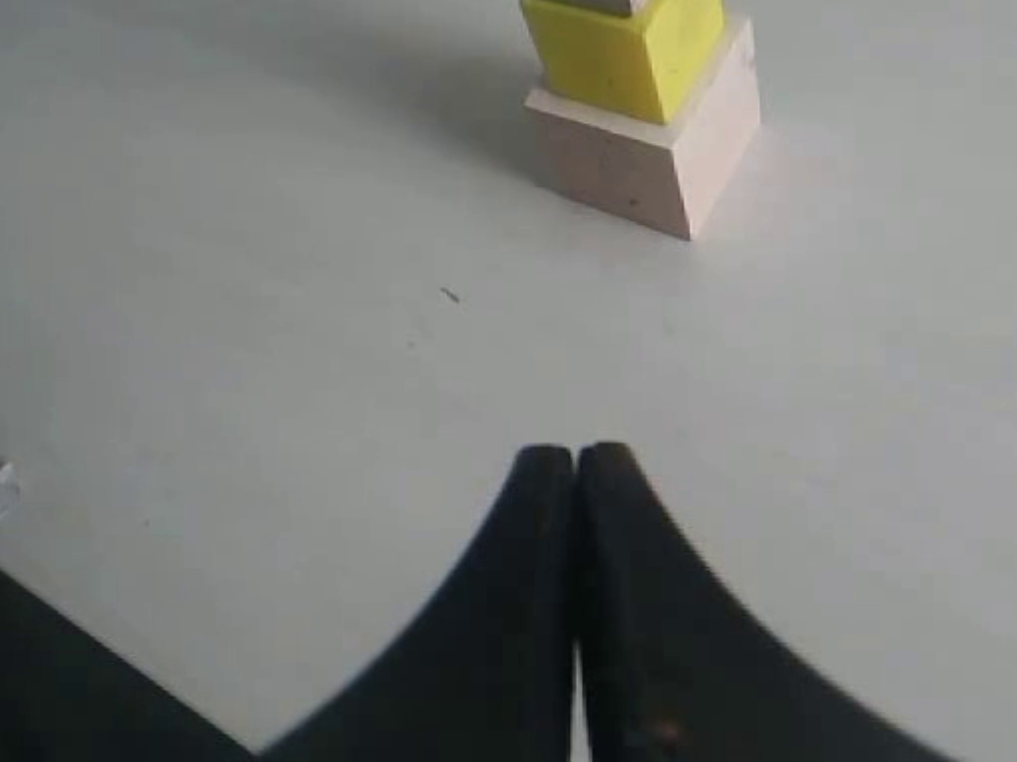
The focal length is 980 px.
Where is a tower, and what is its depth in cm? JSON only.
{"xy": [633, 40], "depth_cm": 39.0}
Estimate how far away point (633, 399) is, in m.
0.46
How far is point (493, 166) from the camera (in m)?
0.55
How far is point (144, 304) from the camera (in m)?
0.55
